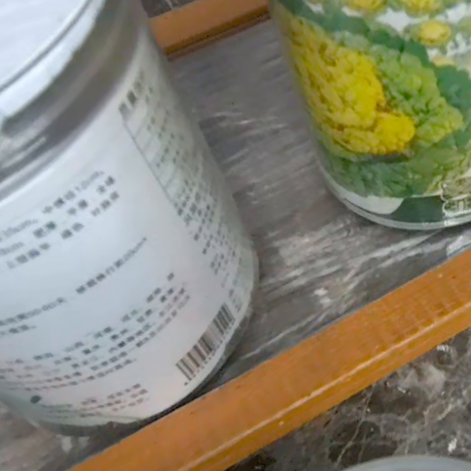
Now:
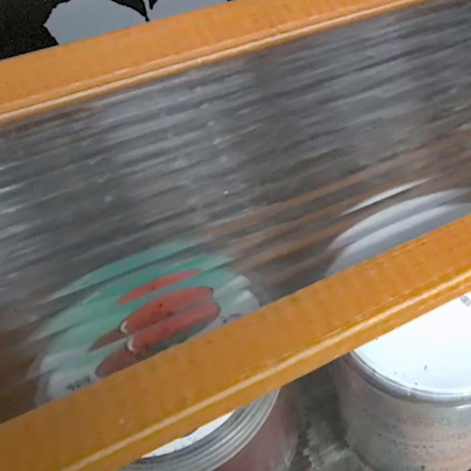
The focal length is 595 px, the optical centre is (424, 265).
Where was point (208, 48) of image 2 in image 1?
out of view
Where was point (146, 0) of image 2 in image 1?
out of view
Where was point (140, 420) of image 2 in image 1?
out of view
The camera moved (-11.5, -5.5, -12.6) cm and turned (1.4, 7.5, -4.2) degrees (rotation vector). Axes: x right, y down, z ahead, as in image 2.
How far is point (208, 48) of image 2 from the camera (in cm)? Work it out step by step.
In image 1: out of view, so can't triangulate
Depth ≈ 21.7 cm
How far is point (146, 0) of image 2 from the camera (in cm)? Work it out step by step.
In image 1: out of view, so can't triangulate
Depth ≈ 45.8 cm
